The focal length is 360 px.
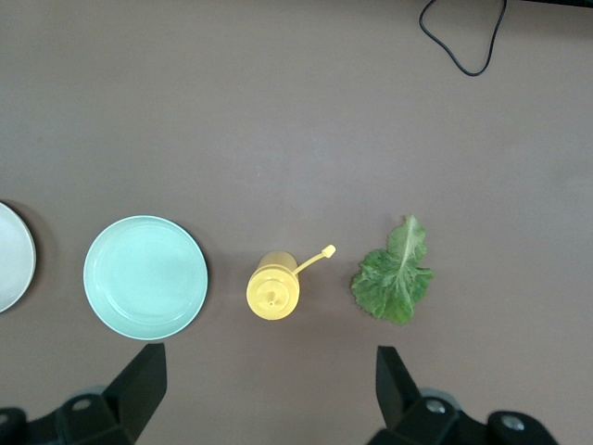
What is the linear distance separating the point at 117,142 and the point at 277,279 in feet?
1.214

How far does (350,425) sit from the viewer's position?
59.4 centimetres

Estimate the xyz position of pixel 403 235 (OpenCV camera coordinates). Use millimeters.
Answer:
(167, 19, 573)

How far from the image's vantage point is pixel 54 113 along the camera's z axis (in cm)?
57.7

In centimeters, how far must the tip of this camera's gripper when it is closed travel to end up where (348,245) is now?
42.6

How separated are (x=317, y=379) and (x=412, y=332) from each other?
17.5cm

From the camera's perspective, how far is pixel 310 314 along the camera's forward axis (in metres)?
0.586

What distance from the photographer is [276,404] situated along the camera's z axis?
595 mm

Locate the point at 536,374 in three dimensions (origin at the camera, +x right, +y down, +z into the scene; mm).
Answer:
(390, 246, 583)

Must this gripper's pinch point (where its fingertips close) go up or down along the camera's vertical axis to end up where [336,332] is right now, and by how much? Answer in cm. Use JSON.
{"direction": "down", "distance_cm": 11.7}

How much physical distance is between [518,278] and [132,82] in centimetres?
69.8

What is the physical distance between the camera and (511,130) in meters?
0.564

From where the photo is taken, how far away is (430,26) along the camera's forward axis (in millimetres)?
558

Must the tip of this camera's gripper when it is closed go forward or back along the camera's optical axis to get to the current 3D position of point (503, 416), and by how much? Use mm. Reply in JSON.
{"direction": "back", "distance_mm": 65}

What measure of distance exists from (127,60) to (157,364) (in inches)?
22.72

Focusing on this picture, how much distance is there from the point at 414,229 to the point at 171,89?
0.449 metres

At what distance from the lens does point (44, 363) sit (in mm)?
599

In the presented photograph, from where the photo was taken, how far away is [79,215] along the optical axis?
58.4 centimetres

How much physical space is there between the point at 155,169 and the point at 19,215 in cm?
24.0

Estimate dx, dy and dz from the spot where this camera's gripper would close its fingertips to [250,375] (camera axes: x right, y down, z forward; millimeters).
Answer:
(-69, 192, 429)

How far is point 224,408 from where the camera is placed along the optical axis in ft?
1.959

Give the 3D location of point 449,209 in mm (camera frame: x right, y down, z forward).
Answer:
(242, -24, 572)
